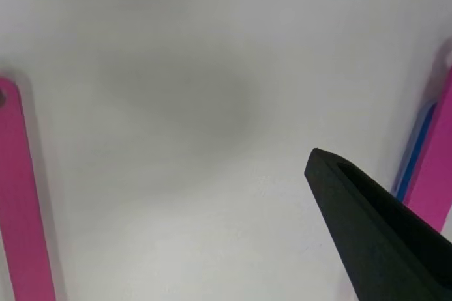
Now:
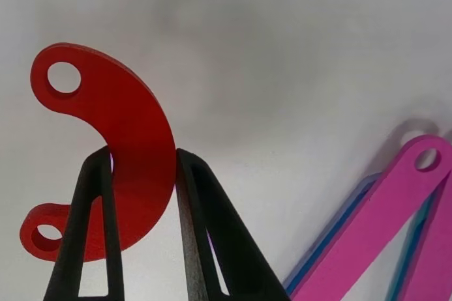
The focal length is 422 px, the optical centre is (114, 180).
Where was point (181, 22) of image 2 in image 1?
[225, 0]
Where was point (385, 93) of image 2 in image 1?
[419, 21]
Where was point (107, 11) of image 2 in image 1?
[158, 5]
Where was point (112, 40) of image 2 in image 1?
[167, 29]
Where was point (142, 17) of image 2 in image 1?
[190, 4]
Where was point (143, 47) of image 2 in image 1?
[195, 30]
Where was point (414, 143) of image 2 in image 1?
out of view
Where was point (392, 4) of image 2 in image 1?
out of view
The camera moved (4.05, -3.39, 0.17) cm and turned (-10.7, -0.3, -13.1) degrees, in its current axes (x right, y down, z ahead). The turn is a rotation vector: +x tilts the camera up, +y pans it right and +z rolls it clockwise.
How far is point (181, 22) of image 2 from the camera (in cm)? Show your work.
In image 1: (225, 0)
Lens distortion: small
Without the rotation = (225, 0) rotated by (10.7, 0.3, 13.1) degrees = (290, -67)
Parallax in x = 290 - 181 = 109 px
Pixels from centre = 290 - 114 = 176 px
Depth = (focal length * move right - pixels from centre * move ahead) / parallax = (422 * 4.05 - 176 * 0.17) / 109 = (1709.1 - 29.92) / 109 = 1679.18 / 109 = 15.4 cm
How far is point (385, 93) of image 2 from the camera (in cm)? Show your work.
In image 1: (419, 21)
Lens distortion: too large to triangulate
Depth ≈ 16.0 cm
